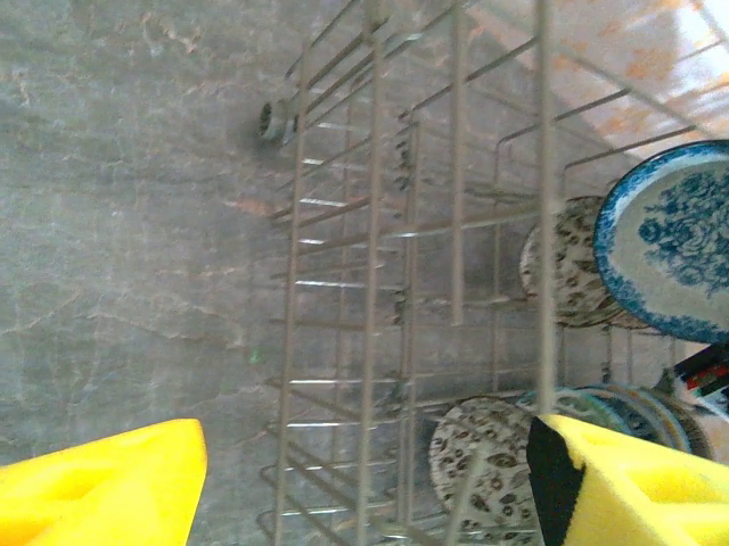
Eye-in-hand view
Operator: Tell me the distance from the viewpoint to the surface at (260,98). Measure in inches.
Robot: 13.7 in from the camera.
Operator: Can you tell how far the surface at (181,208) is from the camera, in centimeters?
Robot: About 30.9 cm.
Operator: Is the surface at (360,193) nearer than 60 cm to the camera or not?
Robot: yes
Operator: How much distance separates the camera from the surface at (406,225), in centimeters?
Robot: Looks like 40.5 cm.
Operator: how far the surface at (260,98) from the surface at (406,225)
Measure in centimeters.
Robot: approx 16.2 cm
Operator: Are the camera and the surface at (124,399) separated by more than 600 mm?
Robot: no
